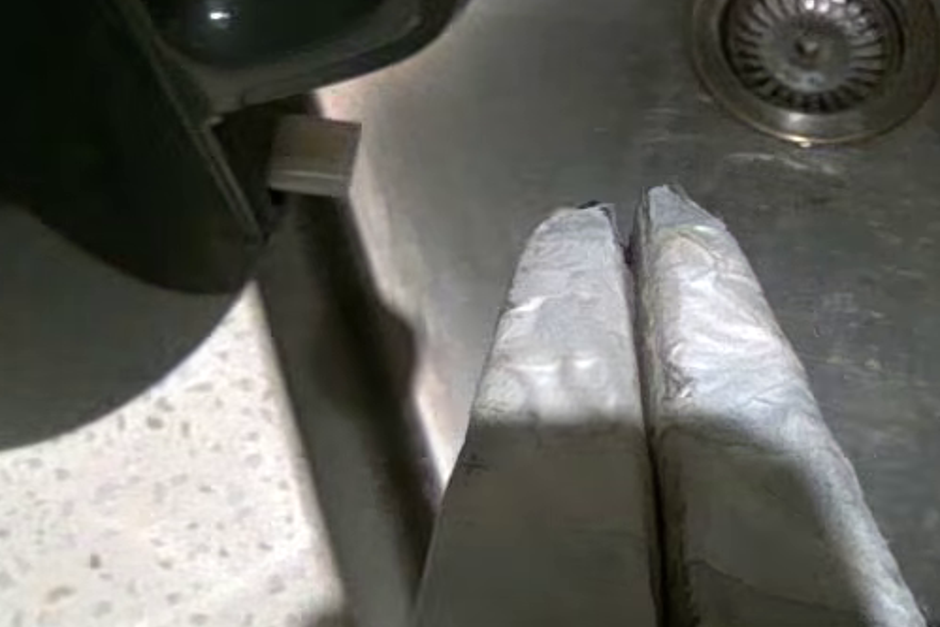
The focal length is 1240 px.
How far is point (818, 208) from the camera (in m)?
0.545
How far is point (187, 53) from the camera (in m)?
0.208
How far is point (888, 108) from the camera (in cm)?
56.3
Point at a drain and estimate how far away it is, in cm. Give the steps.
Pixel: (818, 25)
Opposite edges: (694, 36), (939, 36)
Size in pixels = 939 − 694 = 245 px
Real size ≈ 11.5 cm
Depth = focal length × real size ÷ size in pixels = 1240 × 11.5 ÷ 245 = 58.2 cm
